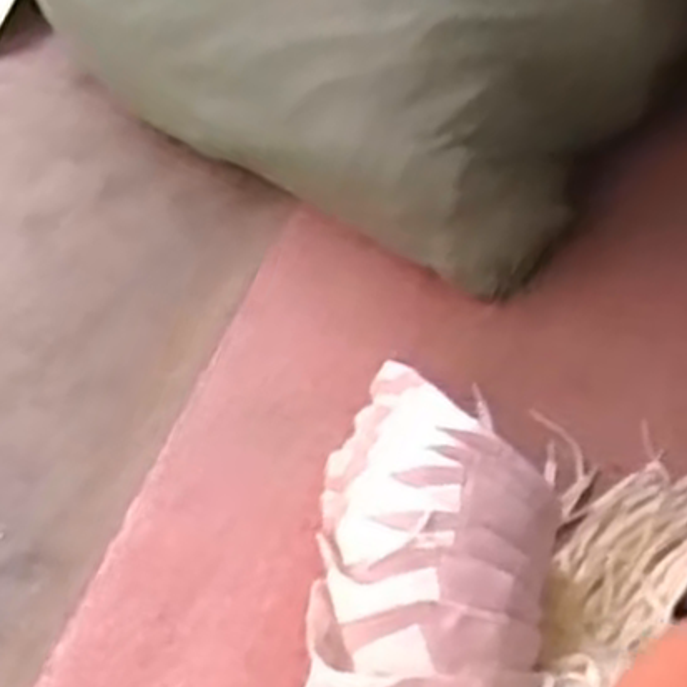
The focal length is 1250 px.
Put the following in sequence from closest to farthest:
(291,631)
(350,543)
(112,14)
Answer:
(350,543)
(291,631)
(112,14)

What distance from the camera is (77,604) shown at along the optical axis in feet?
3.328

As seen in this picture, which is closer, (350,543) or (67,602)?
(350,543)

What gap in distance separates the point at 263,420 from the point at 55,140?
1.621ft

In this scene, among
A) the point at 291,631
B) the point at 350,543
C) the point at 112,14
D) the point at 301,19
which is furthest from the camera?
the point at 112,14

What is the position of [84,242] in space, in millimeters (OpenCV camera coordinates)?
(-283, -111, 1347)

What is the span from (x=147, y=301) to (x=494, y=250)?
37.8 cm

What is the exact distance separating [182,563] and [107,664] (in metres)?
0.105

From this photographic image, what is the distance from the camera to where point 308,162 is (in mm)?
1202

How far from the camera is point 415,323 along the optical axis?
124.8 centimetres

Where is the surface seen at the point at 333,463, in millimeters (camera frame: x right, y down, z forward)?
(-9, 99, 1036)

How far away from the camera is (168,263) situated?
1.365 metres

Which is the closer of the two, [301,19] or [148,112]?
[301,19]

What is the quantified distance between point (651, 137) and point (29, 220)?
657 mm

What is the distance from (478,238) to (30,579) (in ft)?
1.738

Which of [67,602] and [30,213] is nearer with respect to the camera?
[67,602]

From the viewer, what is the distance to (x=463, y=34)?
112.8 centimetres

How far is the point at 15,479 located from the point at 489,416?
0.441 m

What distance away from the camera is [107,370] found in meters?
1.234

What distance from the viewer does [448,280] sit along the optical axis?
4.156ft

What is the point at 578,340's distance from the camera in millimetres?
1245

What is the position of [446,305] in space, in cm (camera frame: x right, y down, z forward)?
(10.3, -3.9, 126.4)

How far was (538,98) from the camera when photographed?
46.51 inches
